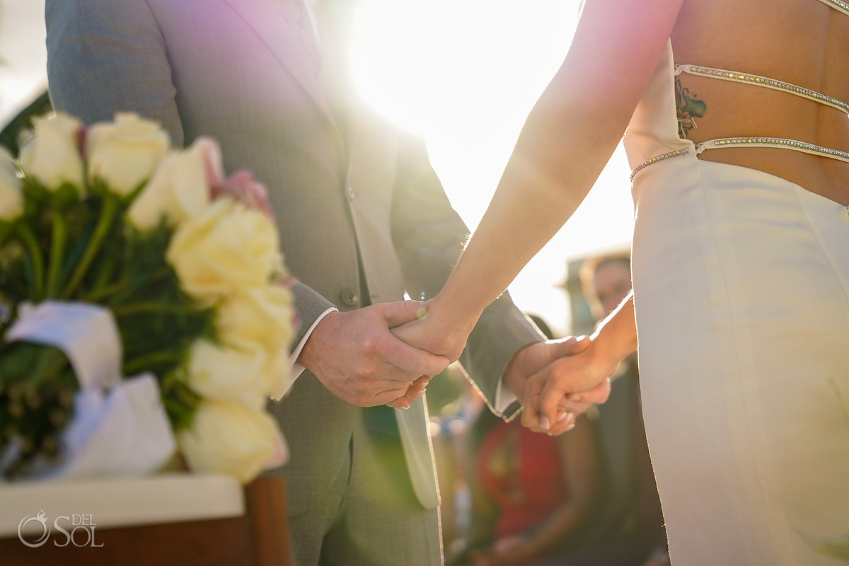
Tell me if the white rose @ (224,250) is wider than 3cm.
A: Yes
B: No
A
what is distance of the suit jacket sleeve @ (436,262) to the camera
A: 68.2cm
B: 118.1cm
C: 204.7cm
D: 39.3cm
B
Okay, the white rose @ (224,250) versus the white shirt cuff @ (296,352): which one's closer to the camera?
A: the white shirt cuff
B: the white rose
B
